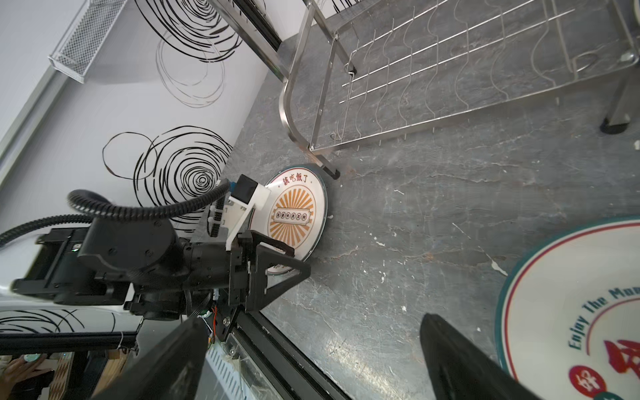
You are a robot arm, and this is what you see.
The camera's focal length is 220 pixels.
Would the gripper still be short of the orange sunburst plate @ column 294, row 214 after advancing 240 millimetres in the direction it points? yep
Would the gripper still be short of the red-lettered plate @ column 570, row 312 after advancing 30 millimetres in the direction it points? yep
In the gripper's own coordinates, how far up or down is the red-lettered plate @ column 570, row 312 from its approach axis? It's 77 millimetres down in the gripper's frame.
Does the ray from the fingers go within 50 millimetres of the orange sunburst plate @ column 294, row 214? nope
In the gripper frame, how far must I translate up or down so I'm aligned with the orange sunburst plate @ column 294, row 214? Shift 129 millimetres down.
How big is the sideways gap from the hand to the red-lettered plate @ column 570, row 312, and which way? Best guess: 220 millimetres to the right.
